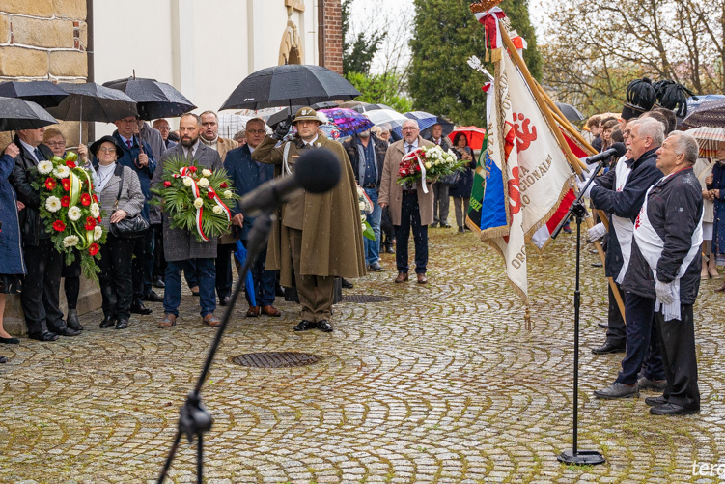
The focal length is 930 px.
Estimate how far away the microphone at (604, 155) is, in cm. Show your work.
Edges: (585, 161), (625, 148)
Physical span across the view ≈ 28.1 cm
Apparent span = √((625 - 585)² + (161 - 148)²) = 42 px
Distance = focal length · physical span / apparent span = 930 · 28.1 / 42 = 622.2 cm
